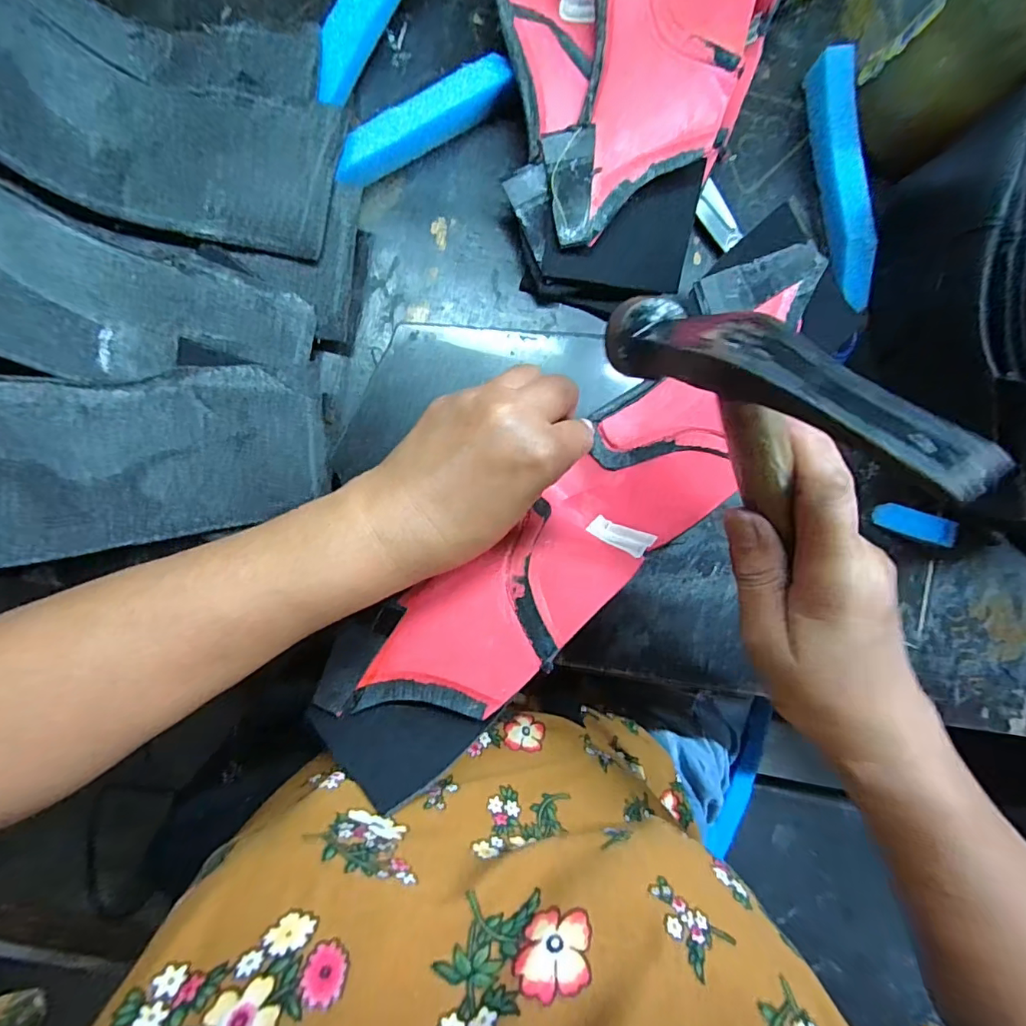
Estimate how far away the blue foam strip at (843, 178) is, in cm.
34.6
